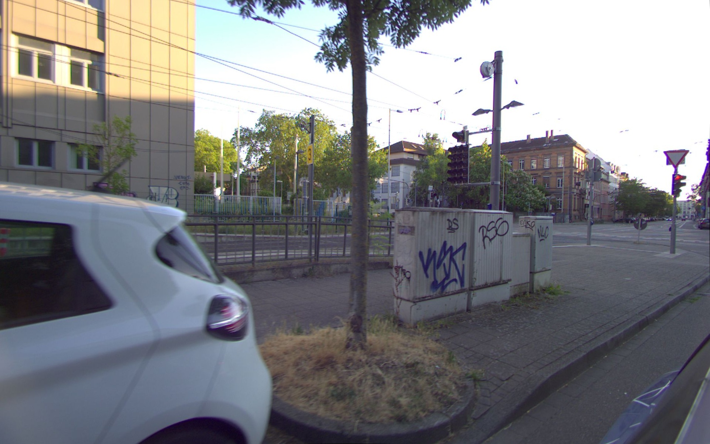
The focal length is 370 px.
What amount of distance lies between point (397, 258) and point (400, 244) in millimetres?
177

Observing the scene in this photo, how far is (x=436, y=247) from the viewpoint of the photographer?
15.0 feet

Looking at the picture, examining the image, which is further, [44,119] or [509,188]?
[509,188]

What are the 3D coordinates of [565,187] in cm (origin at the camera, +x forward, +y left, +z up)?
(7093, -4158, 571)

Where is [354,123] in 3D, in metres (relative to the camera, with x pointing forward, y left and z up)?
(3.24, -0.04, 0.80)

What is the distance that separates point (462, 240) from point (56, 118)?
24235mm

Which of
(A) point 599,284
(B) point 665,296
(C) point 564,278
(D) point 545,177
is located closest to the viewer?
(B) point 665,296

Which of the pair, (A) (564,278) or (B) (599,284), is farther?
(A) (564,278)

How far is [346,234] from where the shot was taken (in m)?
8.19

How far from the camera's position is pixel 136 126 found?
22836mm

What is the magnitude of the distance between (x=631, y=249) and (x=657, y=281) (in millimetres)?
8317

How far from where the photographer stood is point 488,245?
5.40m

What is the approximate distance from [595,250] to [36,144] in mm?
27735

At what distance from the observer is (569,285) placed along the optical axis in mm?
7340

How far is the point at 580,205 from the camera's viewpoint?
258 ft

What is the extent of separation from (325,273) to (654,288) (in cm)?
667

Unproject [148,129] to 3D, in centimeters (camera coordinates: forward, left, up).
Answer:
(2326, 1281, 539)

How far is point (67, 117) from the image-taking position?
20.7 meters

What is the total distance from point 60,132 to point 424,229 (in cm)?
2393

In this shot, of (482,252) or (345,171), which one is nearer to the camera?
(482,252)

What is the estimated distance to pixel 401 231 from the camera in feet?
15.2

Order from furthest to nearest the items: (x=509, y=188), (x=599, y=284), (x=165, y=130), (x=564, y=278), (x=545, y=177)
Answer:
(x=545, y=177) > (x=509, y=188) > (x=165, y=130) > (x=564, y=278) > (x=599, y=284)

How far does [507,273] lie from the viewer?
5756 mm
